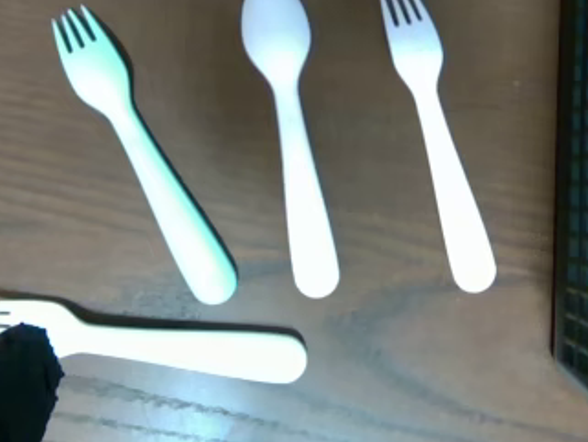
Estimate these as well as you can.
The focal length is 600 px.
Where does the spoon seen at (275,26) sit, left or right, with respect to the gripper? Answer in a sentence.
Relative to my fingers, the spoon seen at (275,26) is on my left.
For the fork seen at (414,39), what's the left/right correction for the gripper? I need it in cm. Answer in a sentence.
To be in line with the fork seen at (414,39), the fingertips should slide 4.5 cm to the right.
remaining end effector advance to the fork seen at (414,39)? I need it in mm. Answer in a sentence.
Along the tool axis, the fork seen at (414,39) sits beyond the tool tip by 224 mm.
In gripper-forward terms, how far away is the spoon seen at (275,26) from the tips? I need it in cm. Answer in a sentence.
Counting only the direction the gripper points, the spoon seen at (275,26) is ahead of the jaw tips by 21.8 cm.
